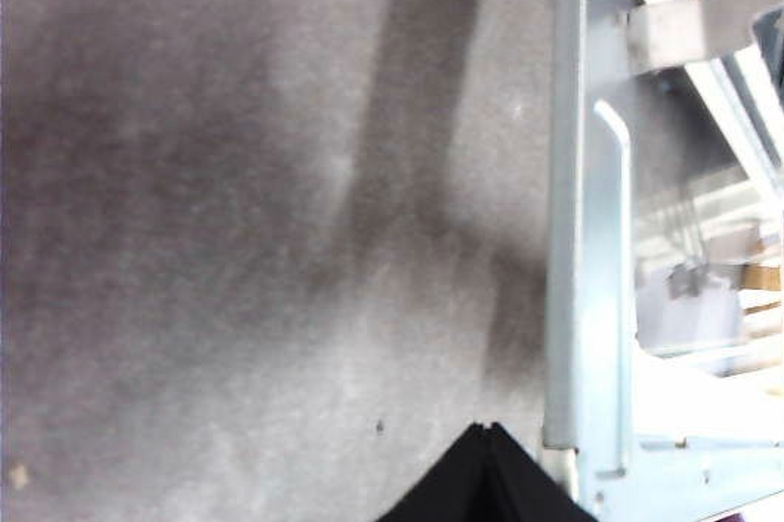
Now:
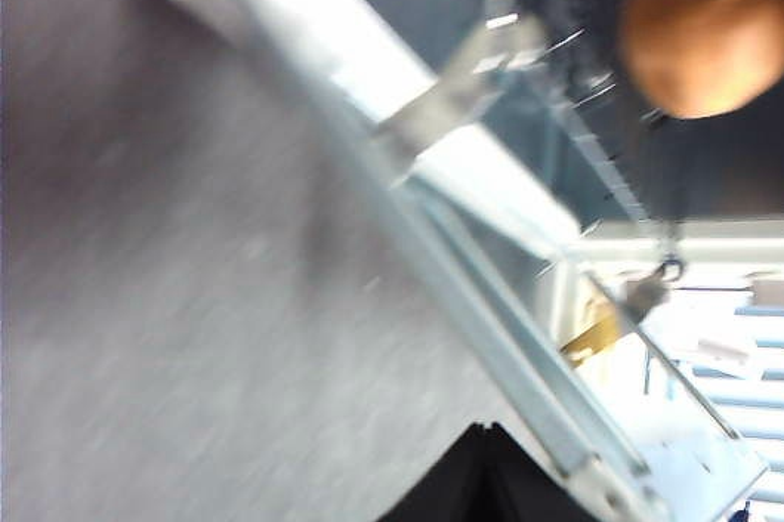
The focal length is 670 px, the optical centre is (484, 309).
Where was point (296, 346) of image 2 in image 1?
[525, 221]
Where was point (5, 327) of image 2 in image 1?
[303, 128]
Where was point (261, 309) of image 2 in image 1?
[502, 173]
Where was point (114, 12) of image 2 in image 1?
out of view
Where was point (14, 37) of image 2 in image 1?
out of view
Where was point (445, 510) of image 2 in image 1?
on the gripper
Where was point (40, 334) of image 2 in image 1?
[330, 145]
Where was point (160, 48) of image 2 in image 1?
out of view
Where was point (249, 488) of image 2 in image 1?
[473, 357]
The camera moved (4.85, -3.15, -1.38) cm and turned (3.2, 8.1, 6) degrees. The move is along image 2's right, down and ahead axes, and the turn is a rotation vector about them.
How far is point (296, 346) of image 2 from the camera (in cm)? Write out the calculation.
Same point in image 1: (525, 221)
Lens distortion: small
With the camera's turn undone = (525, 221) rotated by (-3.2, -8.1, -6) degrees = (423, 260)
Shift in x = 423 − 296 = 127 px
Pixels from centre = 423 − 484 = -61 px
Depth = (focal length × move right − pixels from centre × move ahead) ÷ shift = (670 × 4.85 − (-61) × (-1.38)) ÷ 127 = (3249.5 − 84.18) ÷ 127 = 3165.32 ÷ 127 = 24.9 cm
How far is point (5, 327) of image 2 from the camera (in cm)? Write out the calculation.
Same point in image 1: (303, 128)
Lens distortion: small
With the camera's turn undone = (303, 128) rotated by (-3.2, -8.1, -6) degrees = (183, 185)
Shift in x = 183 − 5 = 178 px
Pixels from centre = 183 − 484 = -301 px
Depth = (focal length × move right − pixels from centre × move ahead) ÷ shift = (670 × 4.85 − (-301) × (-1.38)) ÷ 178 = (3249.5 − 415.38) ÷ 178 = 2834.12 ÷ 178 = 15.9 cm
